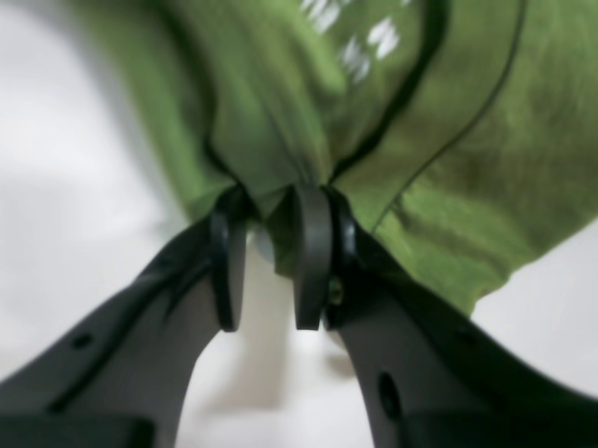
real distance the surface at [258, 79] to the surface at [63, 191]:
0.087 metres
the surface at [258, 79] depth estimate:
0.100 metres
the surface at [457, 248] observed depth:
0.110 metres
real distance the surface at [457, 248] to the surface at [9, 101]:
0.166 metres
